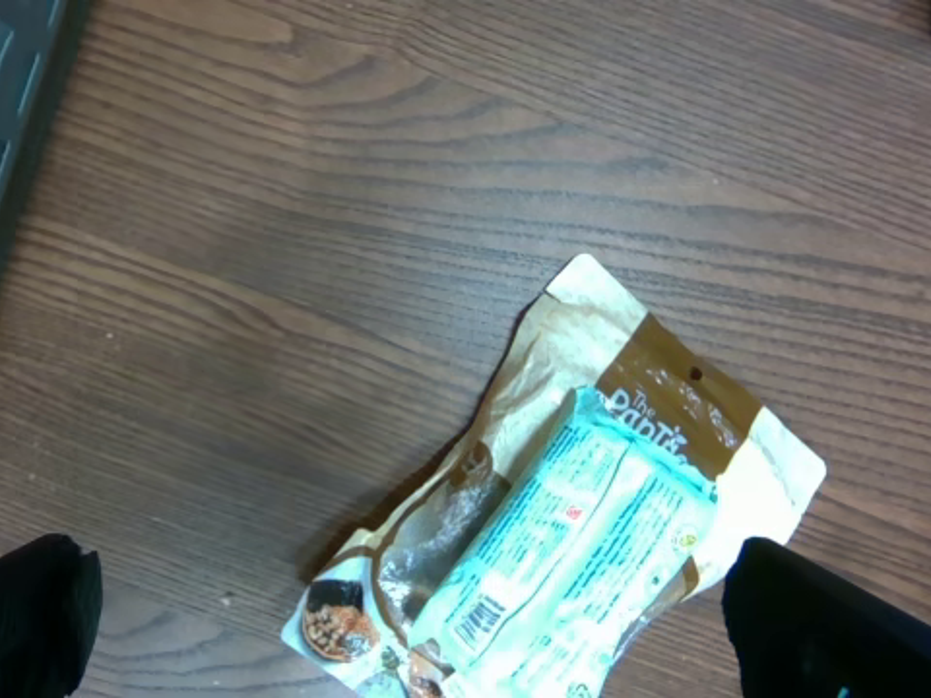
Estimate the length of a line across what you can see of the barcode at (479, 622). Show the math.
Actual span ≈ 2.2 cm
Edge pixels: (464, 642), (495, 602)
Span in the image = √((495 − 464)² + (642 − 602)²) = 51 px
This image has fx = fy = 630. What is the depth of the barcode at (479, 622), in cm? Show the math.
Distance from the camera = focal length × actual span / span in the image = 630 × 2.2 / 51 = 27.2 cm
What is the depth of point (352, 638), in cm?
28.2
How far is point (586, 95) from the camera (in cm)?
29.4
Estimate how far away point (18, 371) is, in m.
0.297
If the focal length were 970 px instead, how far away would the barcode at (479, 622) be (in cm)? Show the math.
Distance from the camera = focal length × actual span / span in the image = 970 × 2.2 / 51 = 41.8 cm
